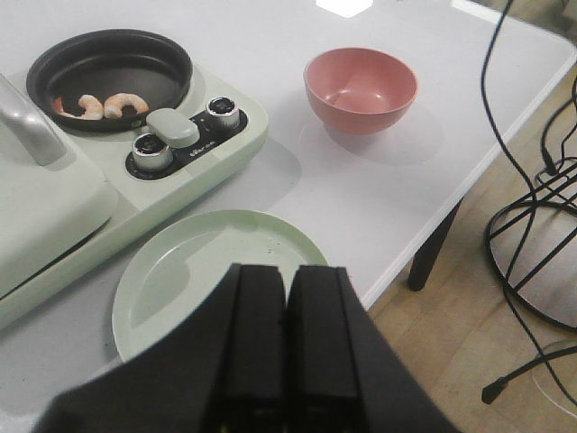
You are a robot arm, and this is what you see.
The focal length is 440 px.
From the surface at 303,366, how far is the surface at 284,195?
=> 0.405 metres.
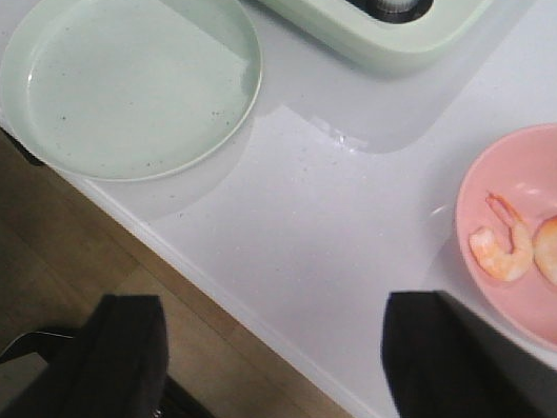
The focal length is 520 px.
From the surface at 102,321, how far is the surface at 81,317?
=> 1.094 metres.
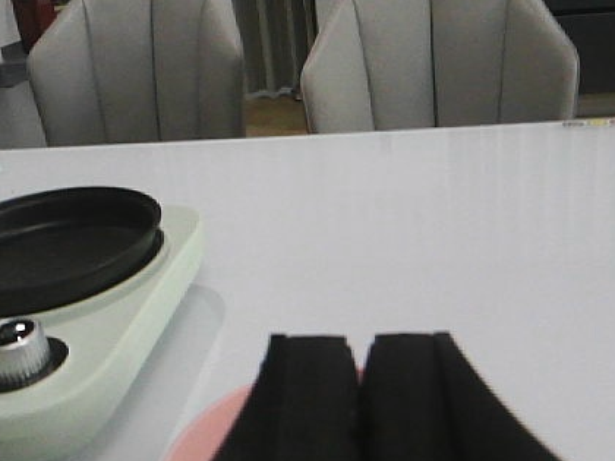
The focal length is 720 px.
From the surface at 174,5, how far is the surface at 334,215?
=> 1.097 metres.
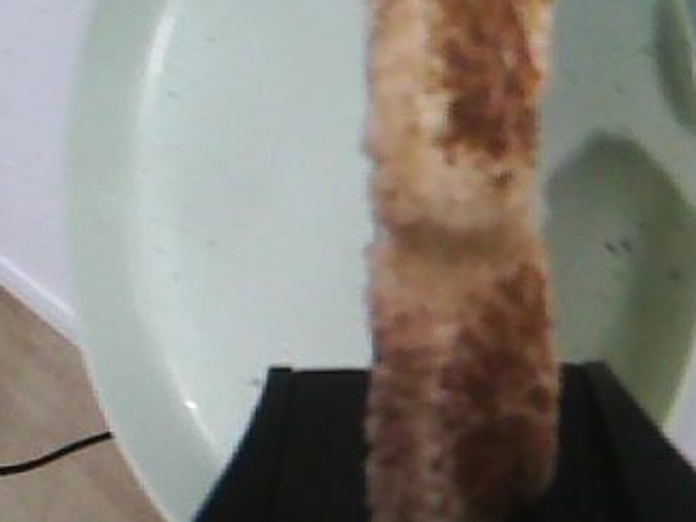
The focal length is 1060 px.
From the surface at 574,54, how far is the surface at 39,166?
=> 0.197 metres.
